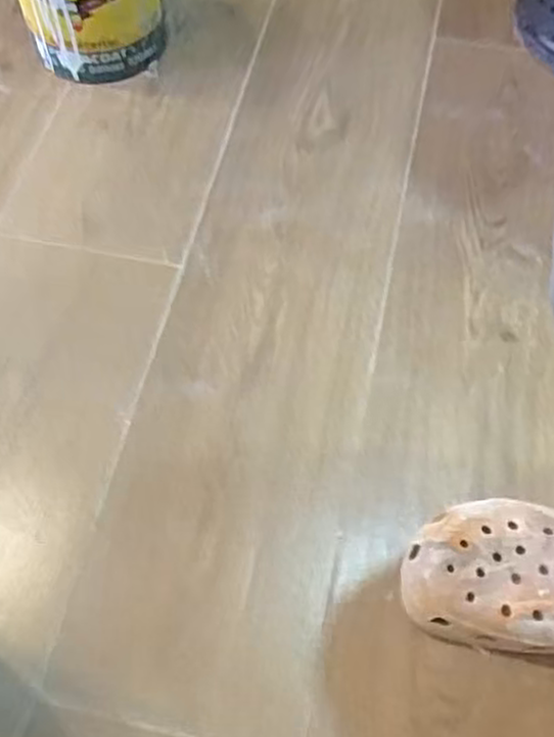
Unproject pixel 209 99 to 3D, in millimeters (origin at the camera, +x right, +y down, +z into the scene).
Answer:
(-80, -318, 898)

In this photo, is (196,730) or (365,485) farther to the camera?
(365,485)

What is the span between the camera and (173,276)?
29.55 inches

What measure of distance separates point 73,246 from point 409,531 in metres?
0.43

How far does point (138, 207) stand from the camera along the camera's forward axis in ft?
2.59

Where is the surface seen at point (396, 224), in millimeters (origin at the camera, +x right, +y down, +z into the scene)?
(121, -147, 777)

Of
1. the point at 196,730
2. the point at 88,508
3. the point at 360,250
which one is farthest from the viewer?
the point at 360,250

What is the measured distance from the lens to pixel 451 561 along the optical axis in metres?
0.57

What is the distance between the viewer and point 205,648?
0.59m

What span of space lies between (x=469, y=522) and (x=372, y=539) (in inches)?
3.15

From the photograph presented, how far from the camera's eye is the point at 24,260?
2.506 feet

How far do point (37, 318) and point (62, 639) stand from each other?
1.008 ft

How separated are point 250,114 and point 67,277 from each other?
0.27 metres

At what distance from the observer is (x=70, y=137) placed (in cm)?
82.7

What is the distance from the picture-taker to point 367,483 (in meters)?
0.65

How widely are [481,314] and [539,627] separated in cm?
30.3

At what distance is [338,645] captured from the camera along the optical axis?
1.935ft

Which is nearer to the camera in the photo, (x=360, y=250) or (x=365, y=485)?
(x=365, y=485)

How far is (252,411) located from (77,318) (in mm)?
203

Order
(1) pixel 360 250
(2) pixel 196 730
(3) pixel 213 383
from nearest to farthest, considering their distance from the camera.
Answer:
(2) pixel 196 730, (3) pixel 213 383, (1) pixel 360 250

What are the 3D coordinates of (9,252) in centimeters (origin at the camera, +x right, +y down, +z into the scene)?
(-27.1, -11.8, 76.7)

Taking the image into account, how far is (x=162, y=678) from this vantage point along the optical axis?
57.6cm

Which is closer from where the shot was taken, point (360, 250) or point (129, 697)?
point (129, 697)
